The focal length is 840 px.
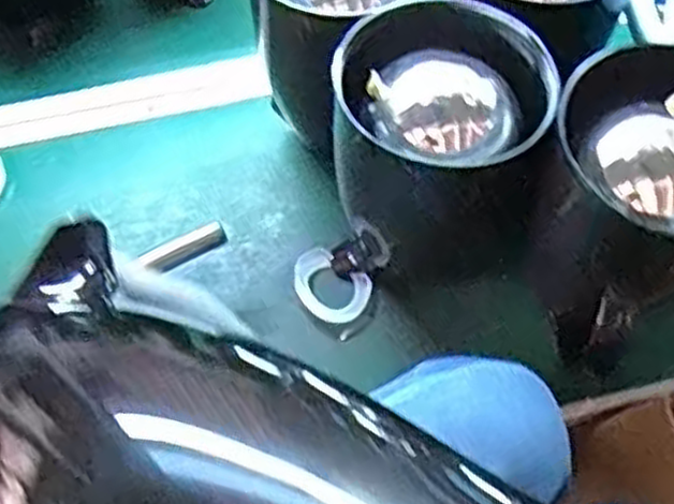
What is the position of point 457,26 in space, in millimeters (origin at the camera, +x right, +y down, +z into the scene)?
(75, -140, 516)

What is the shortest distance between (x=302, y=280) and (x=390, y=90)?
0.179 metres

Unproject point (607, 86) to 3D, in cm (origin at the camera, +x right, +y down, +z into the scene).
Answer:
(15.8, -9.7, 48.6)

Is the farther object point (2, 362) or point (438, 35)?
point (438, 35)

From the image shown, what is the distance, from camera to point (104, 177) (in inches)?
27.50

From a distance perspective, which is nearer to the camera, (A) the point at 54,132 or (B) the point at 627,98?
(B) the point at 627,98

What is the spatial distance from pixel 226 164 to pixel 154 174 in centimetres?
6.4

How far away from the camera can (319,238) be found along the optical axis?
652 millimetres

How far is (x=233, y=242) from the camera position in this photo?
2.161 feet

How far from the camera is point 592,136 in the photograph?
48.8cm

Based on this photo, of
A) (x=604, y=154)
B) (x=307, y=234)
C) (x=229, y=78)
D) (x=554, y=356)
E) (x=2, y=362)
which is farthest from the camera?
(x=229, y=78)

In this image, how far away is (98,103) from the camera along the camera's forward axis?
72.0cm

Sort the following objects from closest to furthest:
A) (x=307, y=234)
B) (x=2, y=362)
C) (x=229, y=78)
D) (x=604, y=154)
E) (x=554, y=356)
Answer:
(x=2, y=362), (x=604, y=154), (x=554, y=356), (x=307, y=234), (x=229, y=78)

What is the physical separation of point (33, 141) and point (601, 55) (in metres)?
0.468

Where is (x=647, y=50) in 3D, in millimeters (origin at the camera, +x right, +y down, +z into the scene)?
(182, -118, 487)

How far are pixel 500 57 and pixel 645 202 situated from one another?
0.408ft

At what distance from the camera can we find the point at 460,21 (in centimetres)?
51.6

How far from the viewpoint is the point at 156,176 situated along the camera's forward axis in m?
0.699

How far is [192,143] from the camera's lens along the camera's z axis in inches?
28.03

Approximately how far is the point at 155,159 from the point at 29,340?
44.9 cm

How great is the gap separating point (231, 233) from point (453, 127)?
0.725ft

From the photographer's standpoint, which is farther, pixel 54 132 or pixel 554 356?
pixel 54 132

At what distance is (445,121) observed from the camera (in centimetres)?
51.6
